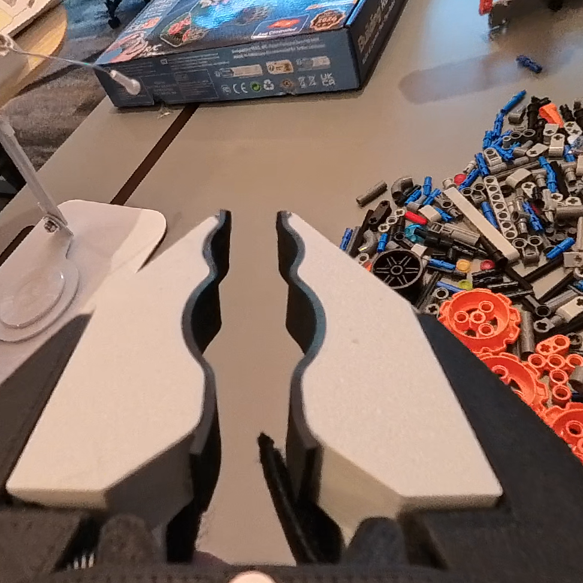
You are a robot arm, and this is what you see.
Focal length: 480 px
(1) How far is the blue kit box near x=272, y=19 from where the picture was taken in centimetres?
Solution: Maybe 44.4 cm.
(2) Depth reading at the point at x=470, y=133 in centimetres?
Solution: I'd say 36.4 cm.
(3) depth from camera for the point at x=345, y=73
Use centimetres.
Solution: That's 42.7 cm.
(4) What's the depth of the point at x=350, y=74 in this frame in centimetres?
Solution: 42.5 cm from the camera.
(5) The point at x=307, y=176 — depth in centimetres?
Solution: Maybe 39.2 cm.
